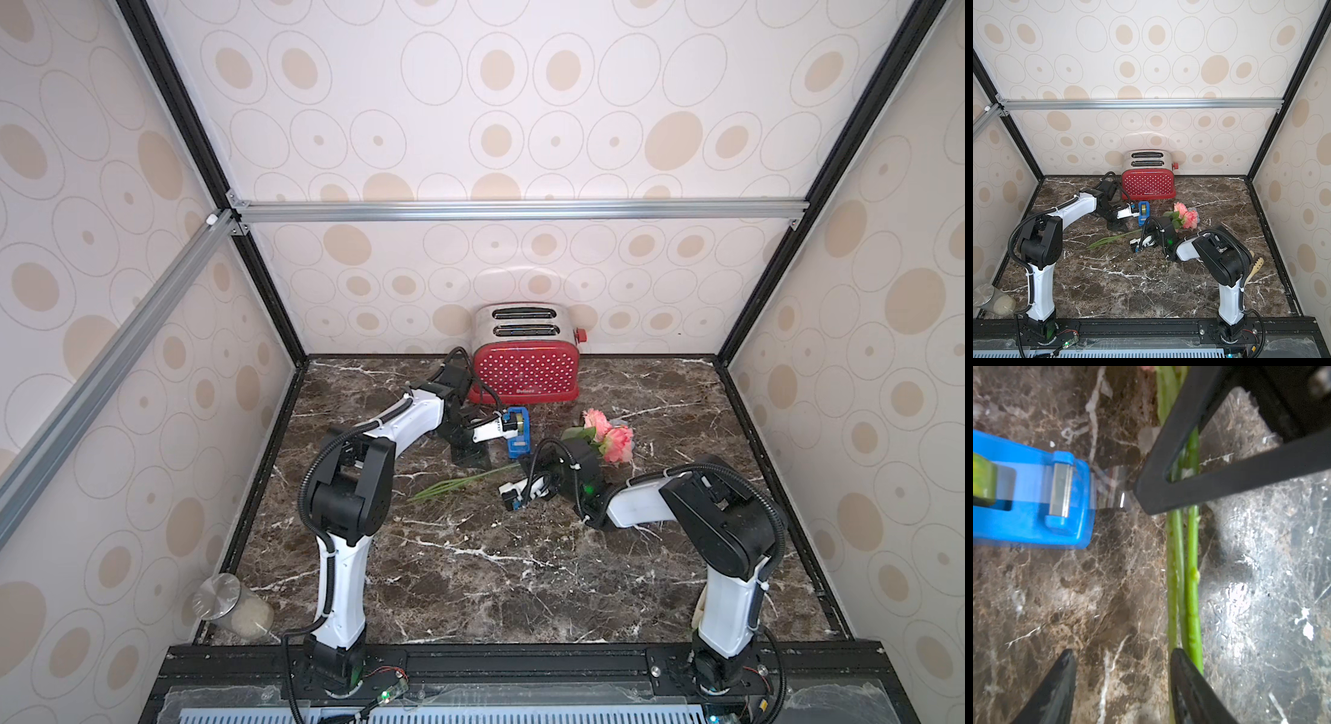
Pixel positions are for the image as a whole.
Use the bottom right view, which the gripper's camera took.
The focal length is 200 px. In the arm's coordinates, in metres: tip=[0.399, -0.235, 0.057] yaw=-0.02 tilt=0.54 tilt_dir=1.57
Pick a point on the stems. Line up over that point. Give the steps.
Stems: at (1189, 601)
Going straight down, the gripper lands at: (1124, 626)
Gap right in the picture ~ 0.030 m
Gap up in the picture ~ 0.026 m
Picture right, in the arm's axes = (cos(yaw), sin(yaw)) = (cos(-0.02), sin(-0.02)) = (1.000, -0.020)
Picture up, in the arm's axes = (-sin(yaw), cos(yaw)) = (0.020, 1.000)
Move = gap right * picture right + gap up * picture up = 0.030 * (1.000, -0.020) + 0.026 * (0.020, 1.000) = (0.031, 0.025) m
Goal = tip + move = (0.399, -0.235) + (0.031, 0.025) = (0.430, -0.210) m
Distance to move = sqrt(0.031**2 + 0.025**2) = 0.040 m
Already lined up (within 0.02 m)? 0.040 >= 0.02, so no
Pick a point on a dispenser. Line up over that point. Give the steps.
Dispenser: at (1031, 521)
Going straight down, the gripper lands at: (1124, 626)
Gap right in the picture ~ -0.051 m
Gap up in the picture ~ 0.064 m
Picture right, in the arm's axes = (cos(yaw), sin(yaw)) = (cos(-0.02), sin(-0.02)) = (1.000, -0.020)
Picture up, in the arm's axes = (-sin(yaw), cos(yaw)) = (0.020, 1.000)
Move = gap right * picture right + gap up * picture up = -0.051 * (1.000, -0.020) + 0.064 * (0.020, 1.000) = (-0.050, 0.065) m
Goal = tip + move = (0.399, -0.235) + (-0.050, 0.065) = (0.349, -0.170) m
Distance to move = sqrt((-0.050)**2 + 0.065**2) = 0.082 m
Already lined up (within 0.02 m)? 0.082 >= 0.02, so no
